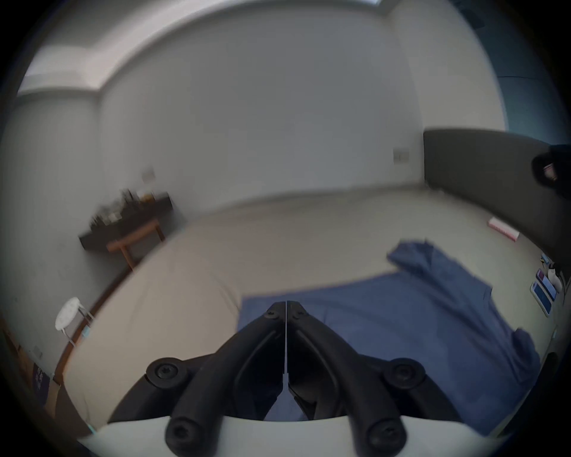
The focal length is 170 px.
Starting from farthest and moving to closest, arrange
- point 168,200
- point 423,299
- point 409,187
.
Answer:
1. point 168,200
2. point 409,187
3. point 423,299

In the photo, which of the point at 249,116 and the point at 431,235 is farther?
the point at 249,116

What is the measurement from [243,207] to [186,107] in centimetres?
95.6

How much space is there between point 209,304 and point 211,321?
0.063 meters

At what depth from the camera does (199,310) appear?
0.377 m

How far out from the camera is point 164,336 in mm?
292

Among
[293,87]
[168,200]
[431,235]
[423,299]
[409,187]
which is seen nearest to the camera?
[423,299]

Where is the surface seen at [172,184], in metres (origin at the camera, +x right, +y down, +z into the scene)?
(-0.958, -0.384, 1.198)

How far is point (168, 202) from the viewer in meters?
1.226

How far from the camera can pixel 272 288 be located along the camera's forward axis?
16.78 inches

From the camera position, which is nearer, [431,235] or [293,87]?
[431,235]

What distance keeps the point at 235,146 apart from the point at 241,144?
0.151ft

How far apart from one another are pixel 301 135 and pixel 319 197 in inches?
18.38

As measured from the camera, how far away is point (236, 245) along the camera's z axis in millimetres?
681

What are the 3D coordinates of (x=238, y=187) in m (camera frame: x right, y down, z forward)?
(-0.364, -0.315, 1.231)

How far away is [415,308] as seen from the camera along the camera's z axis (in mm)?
273

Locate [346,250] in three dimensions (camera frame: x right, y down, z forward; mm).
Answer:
(199, 71, 524)

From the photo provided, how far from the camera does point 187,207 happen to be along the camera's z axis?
129.2cm

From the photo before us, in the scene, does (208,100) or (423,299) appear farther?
(208,100)

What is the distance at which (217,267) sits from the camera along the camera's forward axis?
0.552 meters

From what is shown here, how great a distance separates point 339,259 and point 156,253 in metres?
0.890

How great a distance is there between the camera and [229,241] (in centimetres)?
72.3

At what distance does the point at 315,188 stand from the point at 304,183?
0.296 feet
